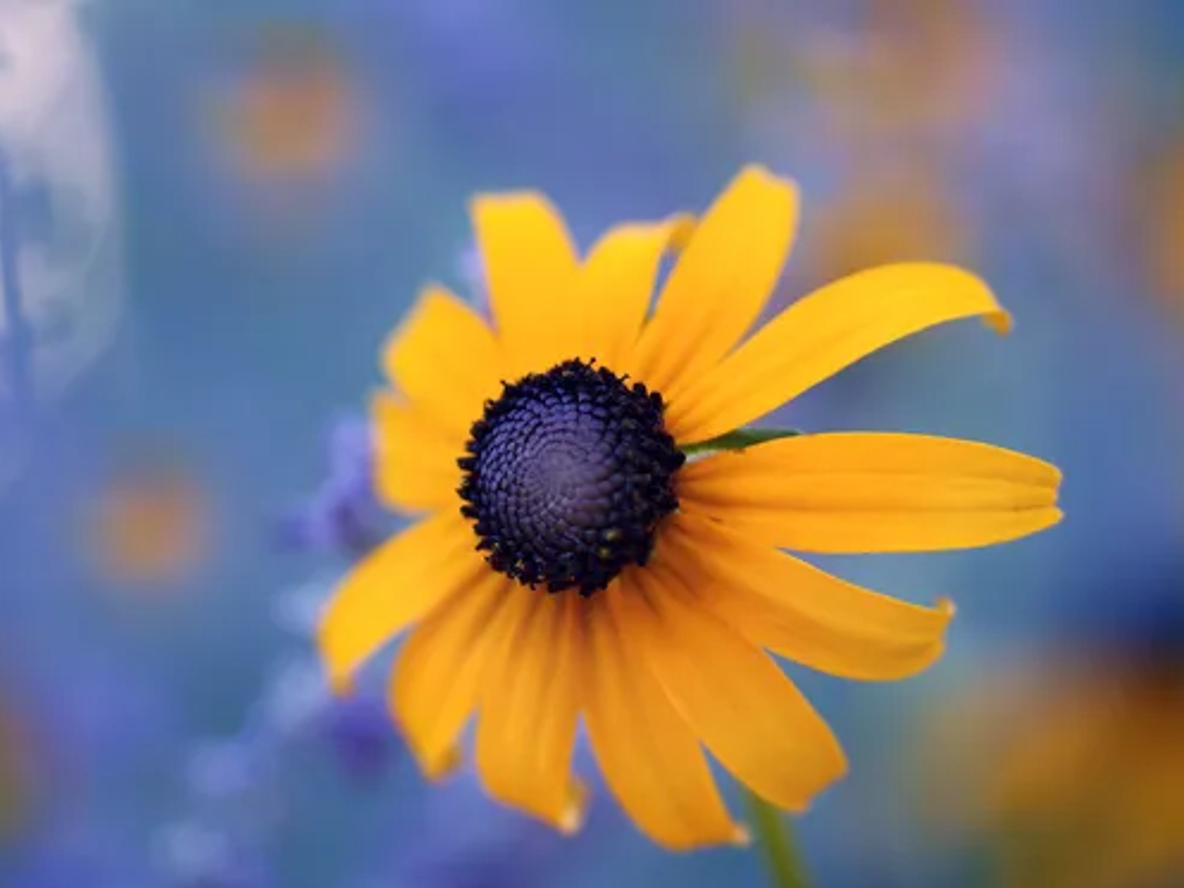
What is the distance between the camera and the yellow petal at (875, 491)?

From where the picture was taken, the yellow petal at (875, 491) is about 0.140 m away.

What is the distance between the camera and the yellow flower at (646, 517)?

From where the picture was taken, the yellow flower at (646, 517) is about 0.146 m away.

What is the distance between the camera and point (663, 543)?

From where the picture was taken, point (663, 543) is about 0.149 m away.

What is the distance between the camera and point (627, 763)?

From where the picture was taken, point (627, 763) is about 0.147 m away.

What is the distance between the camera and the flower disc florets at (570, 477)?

From where the picture was taken, the flower disc florets at (570, 477) is about 0.146 m away.

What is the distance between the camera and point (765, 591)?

From where the picture was taken, point (765, 591) is about 0.143 m away.

